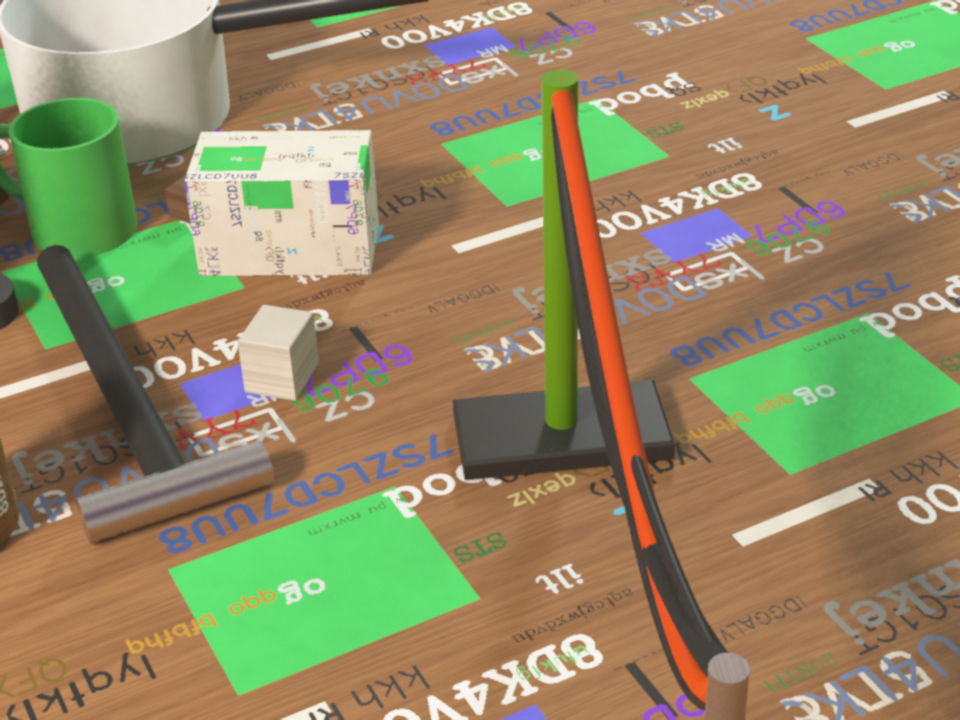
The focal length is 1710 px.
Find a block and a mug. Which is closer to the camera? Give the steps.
Block: pixel (278, 352), depth: about 105.4 cm
Mug: pixel (74, 179), depth: about 117.8 cm
Depths: 105.4 < 117.8
Answer: block
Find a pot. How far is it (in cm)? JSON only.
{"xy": [149, 76], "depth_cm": 128.3}
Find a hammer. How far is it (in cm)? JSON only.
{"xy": [141, 425], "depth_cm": 101.9}
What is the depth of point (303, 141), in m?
1.180
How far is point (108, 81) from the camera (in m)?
1.275
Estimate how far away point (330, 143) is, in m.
1.177
